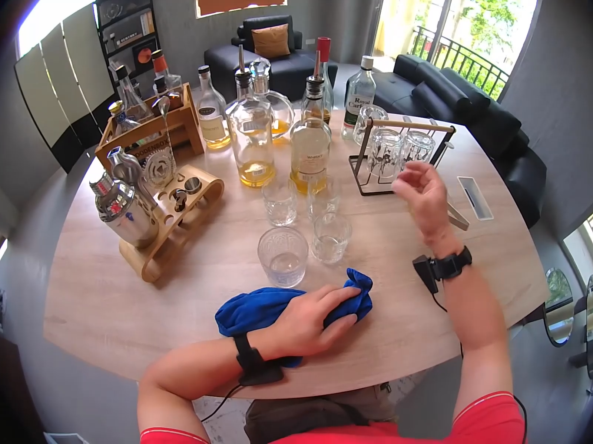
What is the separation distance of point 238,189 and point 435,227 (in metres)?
0.421

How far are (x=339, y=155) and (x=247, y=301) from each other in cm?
43.4

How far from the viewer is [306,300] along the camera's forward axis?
32.2 cm

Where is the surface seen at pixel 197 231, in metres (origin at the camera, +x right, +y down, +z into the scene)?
(-0.213, 0.020, 0.457)

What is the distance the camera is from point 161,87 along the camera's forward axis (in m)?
0.410

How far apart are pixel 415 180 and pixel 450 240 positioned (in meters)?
0.133

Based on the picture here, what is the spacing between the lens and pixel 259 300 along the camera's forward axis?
0.352 m

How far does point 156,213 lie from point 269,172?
10.70 inches

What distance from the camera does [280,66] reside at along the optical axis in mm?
1616

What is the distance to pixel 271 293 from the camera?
0.364 m

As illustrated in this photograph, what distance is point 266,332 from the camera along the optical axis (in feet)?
1.015

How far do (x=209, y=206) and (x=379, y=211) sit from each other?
38.5 centimetres

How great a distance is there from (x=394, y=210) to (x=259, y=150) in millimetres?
352

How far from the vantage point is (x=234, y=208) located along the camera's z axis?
49.4 centimetres

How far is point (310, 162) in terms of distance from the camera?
1.403ft

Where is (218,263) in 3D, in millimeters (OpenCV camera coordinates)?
(-157, 82, 430)

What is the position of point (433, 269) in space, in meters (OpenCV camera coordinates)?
(0.227, 0.081, 0.323)

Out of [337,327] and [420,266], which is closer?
[337,327]

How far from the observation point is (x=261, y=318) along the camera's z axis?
1.107ft
